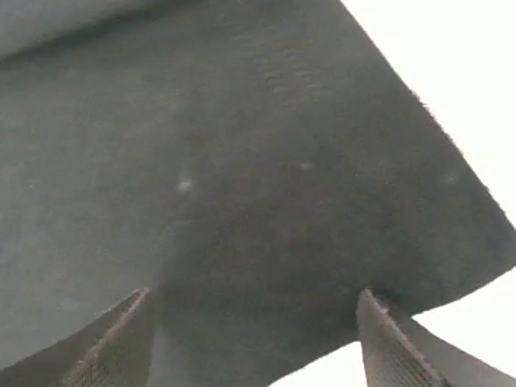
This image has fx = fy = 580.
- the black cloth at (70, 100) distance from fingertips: 7 cm
